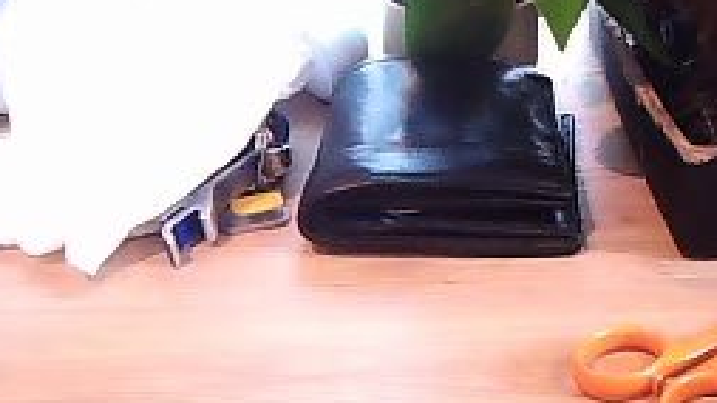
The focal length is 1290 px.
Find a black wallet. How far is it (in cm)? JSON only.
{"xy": [449, 157], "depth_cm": 42.8}
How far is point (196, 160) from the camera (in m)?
0.427
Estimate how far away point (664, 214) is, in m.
0.438
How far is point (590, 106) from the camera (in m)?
0.523
